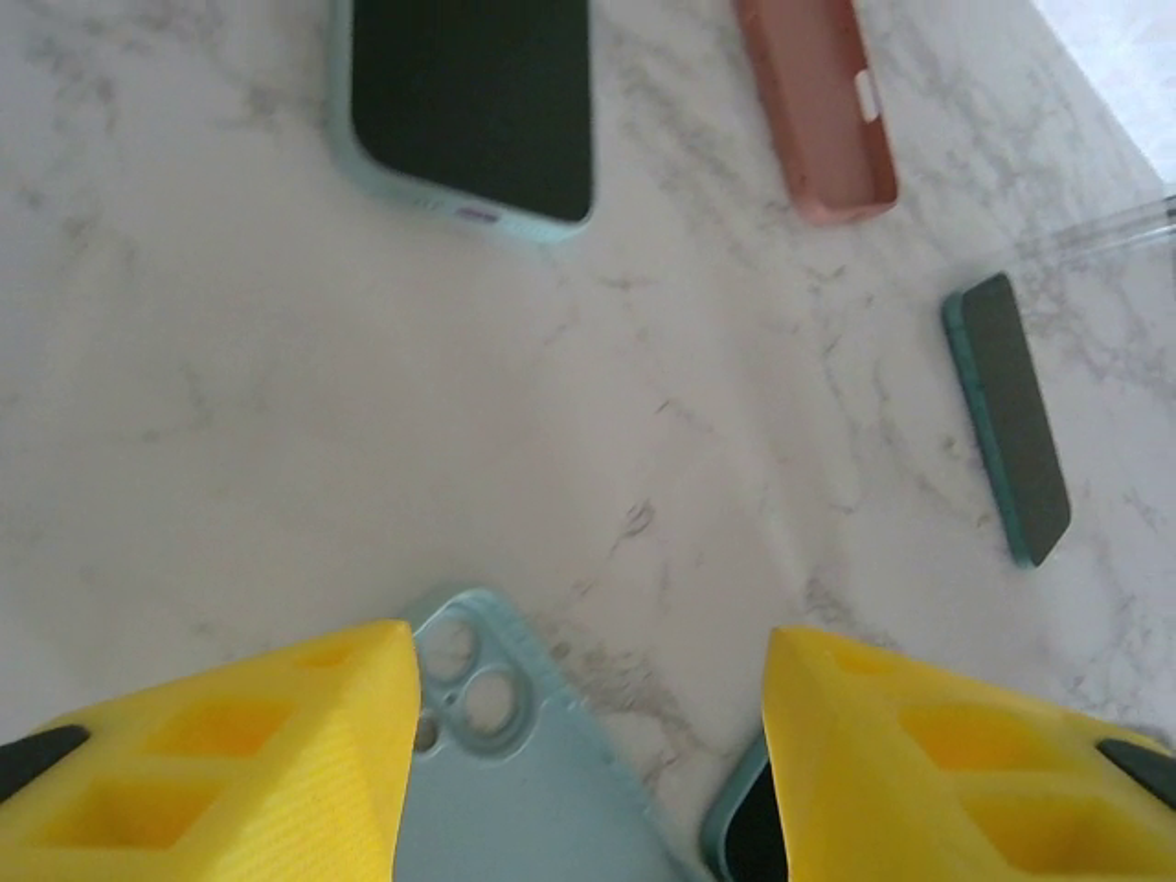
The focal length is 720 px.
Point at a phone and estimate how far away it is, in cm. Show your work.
Location: (982, 316)
Edge pixels: (973, 289), (1046, 555)
Apparent size = sqrt((1046 - 973)^2 + (555 - 289)^2) = 276 px
True size: about 14.3 cm
Depth = focal length * true size / apparent size = 720 * 14.3 / 276 = 37.3 cm
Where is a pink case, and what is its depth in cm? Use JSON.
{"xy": [805, 46], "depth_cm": 30.1}
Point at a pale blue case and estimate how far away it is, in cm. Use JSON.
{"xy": [541, 803], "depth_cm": 17.5}
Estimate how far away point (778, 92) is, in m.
0.273
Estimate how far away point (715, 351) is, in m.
0.241
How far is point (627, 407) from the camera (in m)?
0.213
